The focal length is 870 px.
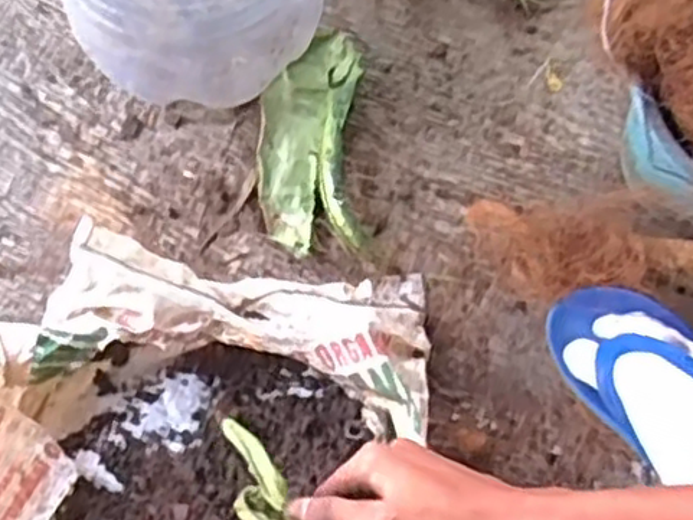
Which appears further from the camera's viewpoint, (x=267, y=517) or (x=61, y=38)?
(x=61, y=38)

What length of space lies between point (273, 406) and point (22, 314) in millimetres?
242

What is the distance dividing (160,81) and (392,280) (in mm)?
278

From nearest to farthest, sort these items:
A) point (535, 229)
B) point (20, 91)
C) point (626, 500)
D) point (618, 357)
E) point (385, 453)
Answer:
point (626, 500), point (385, 453), point (618, 357), point (535, 229), point (20, 91)

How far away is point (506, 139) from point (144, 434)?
442 millimetres

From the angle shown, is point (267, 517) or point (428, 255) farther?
point (428, 255)

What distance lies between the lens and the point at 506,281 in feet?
2.611

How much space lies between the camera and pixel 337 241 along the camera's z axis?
2.680ft

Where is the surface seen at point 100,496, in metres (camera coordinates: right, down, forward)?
(-0.205, 0.194, 0.737)

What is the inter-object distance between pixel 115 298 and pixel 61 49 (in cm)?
31.3

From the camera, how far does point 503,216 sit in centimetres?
77.5

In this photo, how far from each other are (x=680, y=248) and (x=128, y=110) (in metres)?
0.552

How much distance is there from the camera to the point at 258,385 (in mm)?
784

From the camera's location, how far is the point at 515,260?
30.11 inches

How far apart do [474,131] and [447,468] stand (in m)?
0.442

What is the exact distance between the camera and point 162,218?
0.821m

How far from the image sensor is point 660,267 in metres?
0.835

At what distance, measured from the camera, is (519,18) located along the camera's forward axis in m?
0.904

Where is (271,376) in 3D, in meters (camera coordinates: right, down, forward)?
(-0.067, 0.102, 0.787)

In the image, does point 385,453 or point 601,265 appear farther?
point 601,265

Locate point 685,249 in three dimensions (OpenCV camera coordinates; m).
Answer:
(0.319, -0.011, 0.835)

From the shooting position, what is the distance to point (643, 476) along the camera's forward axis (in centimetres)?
75.2

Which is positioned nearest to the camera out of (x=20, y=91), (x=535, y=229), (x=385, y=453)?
(x=385, y=453)
